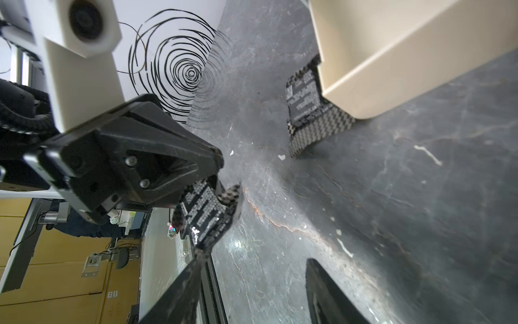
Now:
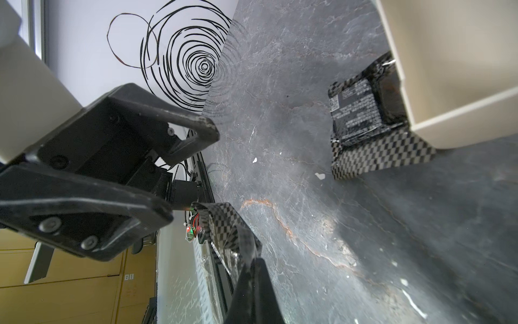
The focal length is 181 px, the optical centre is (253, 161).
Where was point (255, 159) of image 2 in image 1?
[232, 152]
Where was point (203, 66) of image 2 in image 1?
[190, 72]
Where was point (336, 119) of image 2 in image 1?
[290, 105]
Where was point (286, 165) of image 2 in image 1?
[256, 152]
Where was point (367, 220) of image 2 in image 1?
[314, 187]
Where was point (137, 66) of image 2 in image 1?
[126, 72]
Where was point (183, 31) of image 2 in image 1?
[170, 40]
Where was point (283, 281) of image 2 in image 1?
[251, 256]
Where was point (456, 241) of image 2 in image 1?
[371, 190]
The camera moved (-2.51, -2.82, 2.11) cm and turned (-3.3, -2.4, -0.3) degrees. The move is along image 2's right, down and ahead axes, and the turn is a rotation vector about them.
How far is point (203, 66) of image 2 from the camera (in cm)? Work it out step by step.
In image 1: (190, 72)
Lens distortion: small, but non-square pixels can throw off triangulation
Estimated depth ≈ 57.6 cm
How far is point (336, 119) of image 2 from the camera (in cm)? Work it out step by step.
In image 1: (290, 105)
Lens distortion: small
Corrected for the turn = (290, 105) rotated by (3.3, 2.4, 0.3) degrees = (299, 93)
Parallax in x = 299 − 336 = -37 px
Pixels from centre = 299 − 253 = 46 px
Depth = (focal length × move right − pixels from centre × move ahead) ÷ parallax = (181 × (-2.51) − 46 × 2.11) ÷ (-37) = (-454.31 − 97.06) ÷ (-37) = -551.37 ÷ (-37) = 14.9 cm
